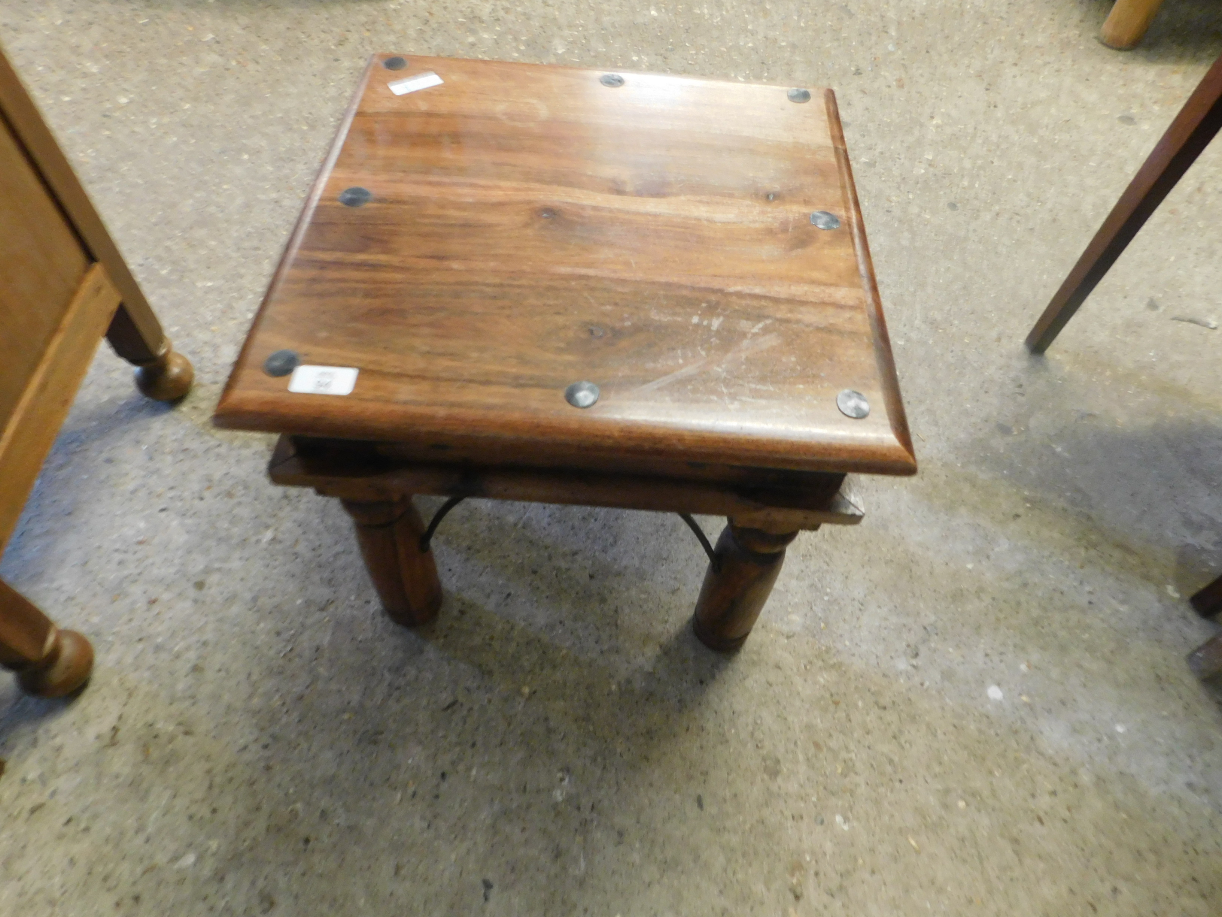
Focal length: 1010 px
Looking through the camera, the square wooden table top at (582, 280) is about 72.3 centimetres away.
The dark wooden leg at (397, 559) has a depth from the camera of 82.7 centimetres.
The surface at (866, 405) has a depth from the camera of 66.6 centimetres.
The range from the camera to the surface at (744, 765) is 86.6 centimetres.
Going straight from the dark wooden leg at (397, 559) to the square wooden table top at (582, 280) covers 28.1 centimetres.
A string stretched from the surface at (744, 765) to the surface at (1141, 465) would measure 57.7 centimetres.
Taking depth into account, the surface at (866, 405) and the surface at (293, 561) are 57.4 centimetres apart.
